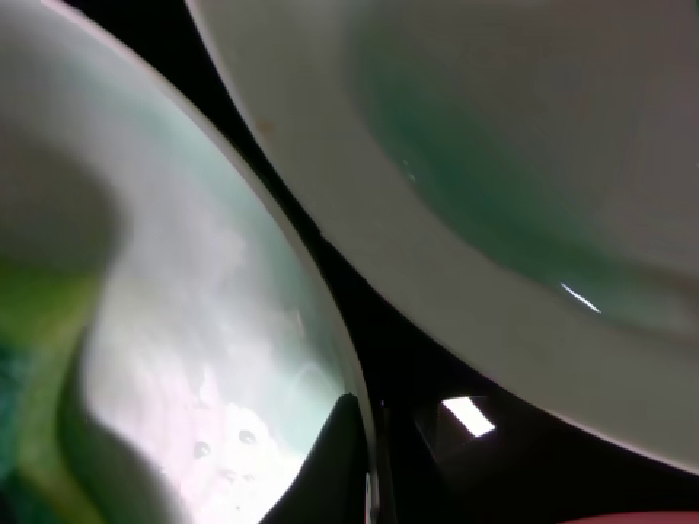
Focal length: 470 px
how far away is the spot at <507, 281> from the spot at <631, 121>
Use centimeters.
3.2 centimetres
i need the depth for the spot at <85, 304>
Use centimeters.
10.9 centimetres
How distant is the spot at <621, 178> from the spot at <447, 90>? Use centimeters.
3.2 centimetres
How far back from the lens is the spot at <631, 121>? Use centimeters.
7.2 centimetres
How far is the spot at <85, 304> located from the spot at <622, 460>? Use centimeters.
11.9 centimetres
